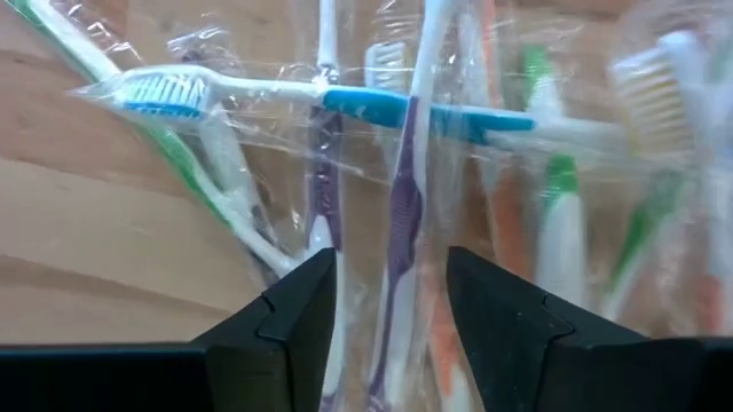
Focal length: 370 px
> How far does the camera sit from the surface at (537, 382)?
64 mm.
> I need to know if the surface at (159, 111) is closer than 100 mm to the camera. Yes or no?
No.
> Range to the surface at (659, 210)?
144 mm.
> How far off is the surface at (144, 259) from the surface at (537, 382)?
150 mm.
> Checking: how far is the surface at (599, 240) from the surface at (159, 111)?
175 mm.
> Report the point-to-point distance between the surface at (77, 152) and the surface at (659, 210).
231 mm.
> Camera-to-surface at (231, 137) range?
140 mm.
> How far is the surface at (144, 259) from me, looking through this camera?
152 mm.
